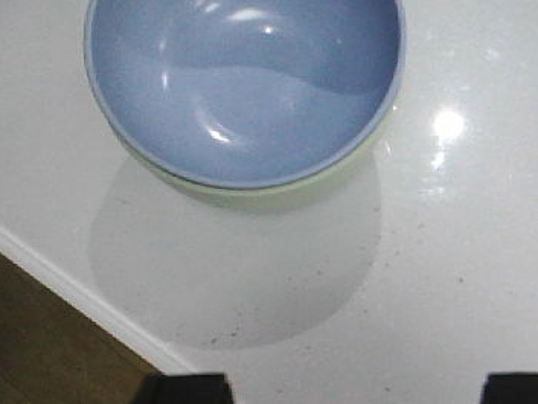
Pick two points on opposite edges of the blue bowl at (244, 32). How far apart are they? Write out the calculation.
True size ~ 13.3 cm
Opposite edges: (86, 41), (403, 41)
Size in the image = 403 - 86 = 317 px
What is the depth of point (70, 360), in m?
1.088
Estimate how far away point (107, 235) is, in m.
0.363
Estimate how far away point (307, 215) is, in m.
0.365
